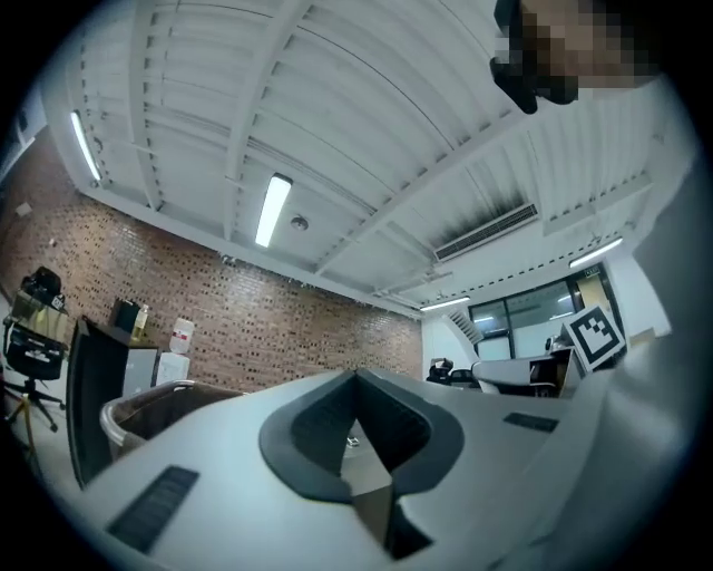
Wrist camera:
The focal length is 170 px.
1. Would you say the spot at (x=501, y=287) is behind the spot at (x=233, y=185), depth-wise, from the camera's view? Reply YES or NO.
YES
2. Taking 10 feet as the threshold, is the spot at (x=309, y=264) beyond it from the camera? Reply YES or NO.
YES
3. Does the spot at (x=334, y=272) appear closer to the camera than the spot at (x=234, y=236) in this picture? Reply YES or NO.
NO
4. How far is the spot at (x=309, y=264) to the spot at (x=340, y=340)? Round it. Write numbers in words.
six feet
5. Is the camera more than 8 feet away from the spot at (x=340, y=340)? Reply YES or NO.
YES
6. how about the spot at (x=280, y=271), is it farther than 5 feet from the camera
Reply YES or NO.
YES
